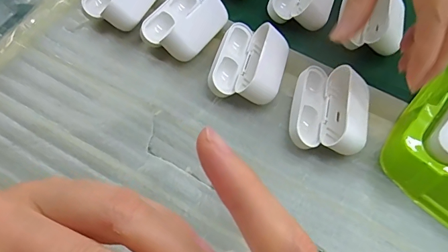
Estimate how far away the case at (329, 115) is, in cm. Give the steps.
Opposite edges: (341, 64), (341, 154)
Real span ~ 6.5 cm
Apparent span = 154 - 64 = 90 px
Focal length ~ 380 px
Distance from the camera = focal length * real span / apparent span = 380 * 6.5 / 90 = 27.4 cm
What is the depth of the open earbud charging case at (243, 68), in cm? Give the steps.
Opposite edges: (264, 23), (264, 104)
Real span ~ 6.3 cm
Apparent span = 104 - 23 = 81 px
Distance from the camera = focal length * real span / apparent span = 380 * 6.3 / 81 = 29.6 cm
